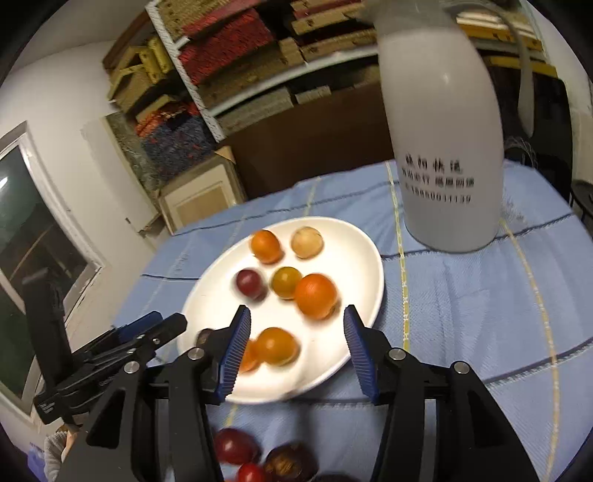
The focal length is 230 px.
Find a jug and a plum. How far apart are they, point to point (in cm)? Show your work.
Jug: pixel (441, 148), depth ~ 15.8 cm
Plum: pixel (249, 284), depth ~ 26.2 cm
Offset in the image plane ~ 22.5 cm
Depth offset = 26.2 - 15.8 = 10.4 cm
Total distance = sqrt(offset in the image plane**2 + depth offset**2) = sqrt(22.5**2 + 10.4**2) = 24.8 cm
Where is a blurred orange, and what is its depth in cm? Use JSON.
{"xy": [316, 296], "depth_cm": 20.3}
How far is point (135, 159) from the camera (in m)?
1.135
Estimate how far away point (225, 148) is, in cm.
100.4
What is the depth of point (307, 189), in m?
0.471
